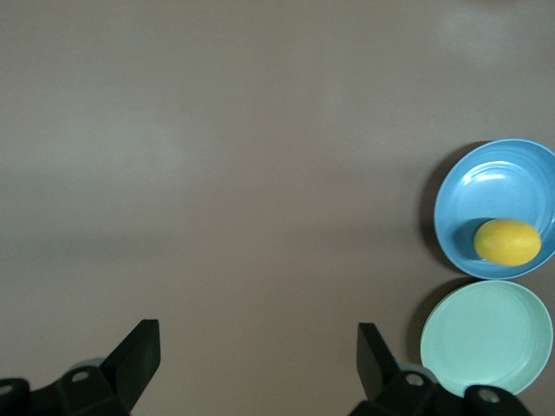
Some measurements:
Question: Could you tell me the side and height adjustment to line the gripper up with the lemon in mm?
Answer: Right 296 millimetres / up 0 millimetres

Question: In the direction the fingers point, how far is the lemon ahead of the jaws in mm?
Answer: Approx. 263 millimetres

